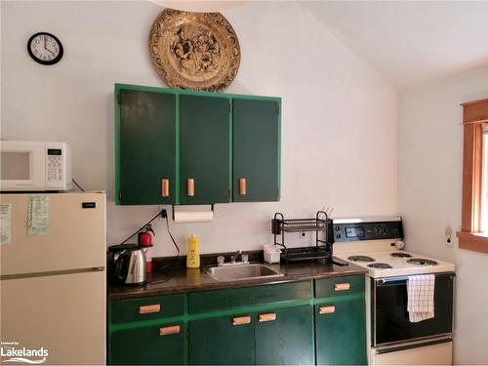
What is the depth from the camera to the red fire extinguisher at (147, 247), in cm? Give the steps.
Opposite edges: (150, 224), (147, 279)
Actual size across the line of sight ~ 37.8 cm
Size in the image = sqrt((150 - 147)**2 + (279 - 224)**2) = 55 px
Focal length ~ 360 px
Depth = focal length * actual size / size in the image = 360 * 37.8 / 55 = 247.4 cm
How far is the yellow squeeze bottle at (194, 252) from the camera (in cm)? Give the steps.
Opposite edges: (193, 234), (193, 269)
Actual size across the line of sight ~ 24.9 cm
Size in the image = 269 - 234 = 35 px
Depth = focal length * actual size / size in the image = 360 * 24.9 / 35 = 256.1 cm
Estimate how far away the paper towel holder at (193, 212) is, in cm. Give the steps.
Opposite edges: (172, 214), (213, 213)
Actual size across the line of sight ~ 30.4 cm
Size in the image = sqrt((213 - 172)**2 + (214 - 213)**2) = 41 px
Depth = focal length * actual size / size in the image = 360 * 30.4 / 41 = 266.9 cm
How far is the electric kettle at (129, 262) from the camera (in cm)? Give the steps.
Opposite edges: (126, 244), (126, 285)
Actual size across the line of sight ~ 25.0 cm
Size in the image = 285 - 244 = 41 px
Depth = focal length * actual size / size in the image = 360 * 25.0 / 41 = 219.5 cm
